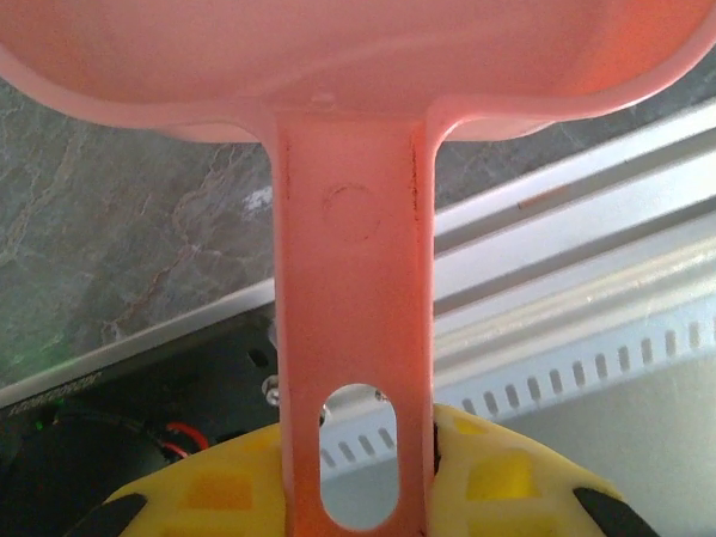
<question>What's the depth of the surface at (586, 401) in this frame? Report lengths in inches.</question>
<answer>Approximately 9.6 in.</answer>
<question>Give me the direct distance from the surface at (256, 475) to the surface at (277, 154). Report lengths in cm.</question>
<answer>roughly 4.7 cm</answer>
